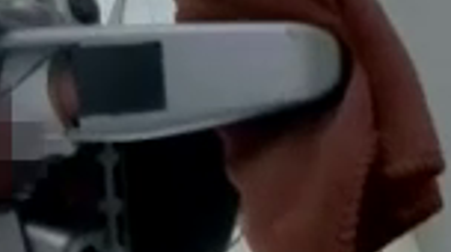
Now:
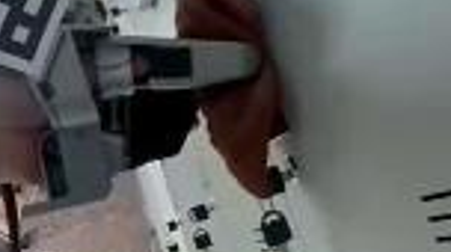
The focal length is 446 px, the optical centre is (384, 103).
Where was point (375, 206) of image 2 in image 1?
hidden
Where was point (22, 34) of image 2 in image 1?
moved
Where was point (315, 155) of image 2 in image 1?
hidden
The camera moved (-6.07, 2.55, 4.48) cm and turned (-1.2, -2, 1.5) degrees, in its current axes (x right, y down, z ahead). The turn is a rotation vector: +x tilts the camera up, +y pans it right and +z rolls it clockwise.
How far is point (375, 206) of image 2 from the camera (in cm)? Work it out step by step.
In image 1: hidden, so can't triangulate
Depth ≈ 25.6 cm
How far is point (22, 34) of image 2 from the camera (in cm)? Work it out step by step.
In image 1: it moved, so can't triangulate
Depth ≈ 21.1 cm
